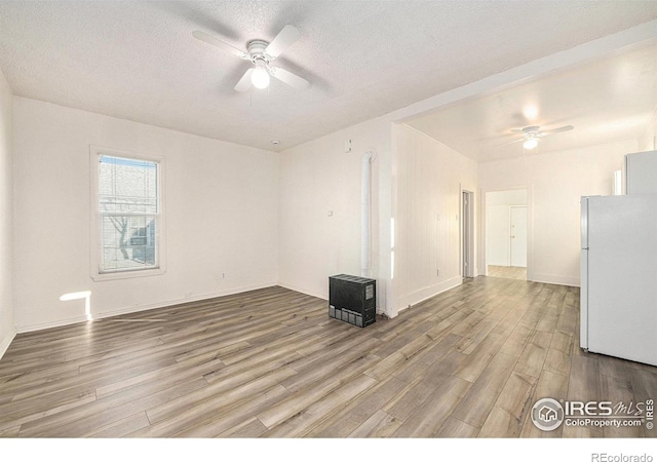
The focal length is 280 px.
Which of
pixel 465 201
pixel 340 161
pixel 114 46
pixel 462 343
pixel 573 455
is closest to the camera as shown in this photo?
pixel 573 455

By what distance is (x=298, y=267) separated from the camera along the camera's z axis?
5512 millimetres

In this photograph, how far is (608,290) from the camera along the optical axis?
9.09 feet

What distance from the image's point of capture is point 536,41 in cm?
235

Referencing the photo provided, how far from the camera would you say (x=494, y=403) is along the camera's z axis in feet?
6.66

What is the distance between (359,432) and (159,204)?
4.32m

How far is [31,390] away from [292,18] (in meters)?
3.55

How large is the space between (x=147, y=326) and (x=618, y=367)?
5098 mm

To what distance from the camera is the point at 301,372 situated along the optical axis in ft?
8.20

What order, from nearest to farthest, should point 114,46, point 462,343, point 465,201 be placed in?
1. point 114,46
2. point 462,343
3. point 465,201

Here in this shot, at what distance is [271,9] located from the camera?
1988 millimetres

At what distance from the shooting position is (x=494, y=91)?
9.77ft

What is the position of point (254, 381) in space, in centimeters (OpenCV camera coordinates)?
(-63, 127, 235)

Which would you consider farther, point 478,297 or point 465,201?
point 465,201

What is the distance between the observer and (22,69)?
2.77m

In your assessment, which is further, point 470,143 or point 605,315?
point 470,143

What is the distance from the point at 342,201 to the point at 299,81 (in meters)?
2.34

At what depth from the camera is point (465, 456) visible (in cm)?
157

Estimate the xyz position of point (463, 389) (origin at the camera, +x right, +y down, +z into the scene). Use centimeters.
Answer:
(107, 126, 222)

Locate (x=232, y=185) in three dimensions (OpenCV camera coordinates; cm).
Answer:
(-182, -87, 528)

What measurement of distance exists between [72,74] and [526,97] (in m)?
5.06

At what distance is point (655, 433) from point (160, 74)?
15.9 ft

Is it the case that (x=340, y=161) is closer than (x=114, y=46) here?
No
